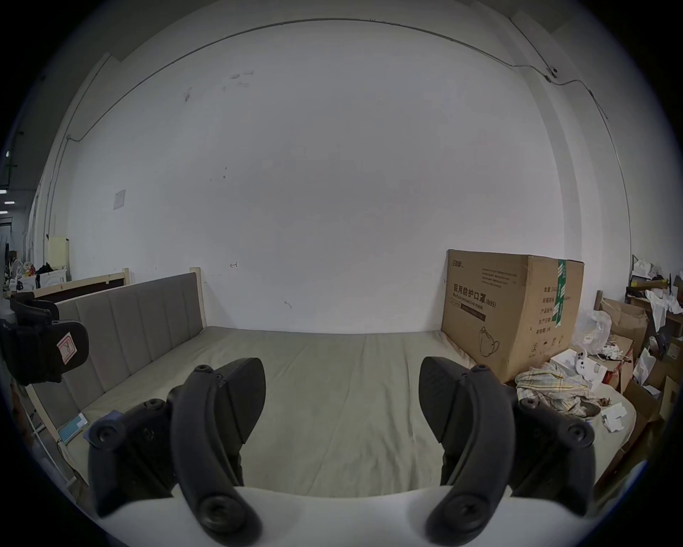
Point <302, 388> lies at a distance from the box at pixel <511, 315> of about 80.0 cm.
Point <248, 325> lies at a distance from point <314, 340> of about 43.8 cm.
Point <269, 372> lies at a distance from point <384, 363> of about 47.4 cm.
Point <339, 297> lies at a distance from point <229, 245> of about 70.9 cm.
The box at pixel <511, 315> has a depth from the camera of 56.3 cm.
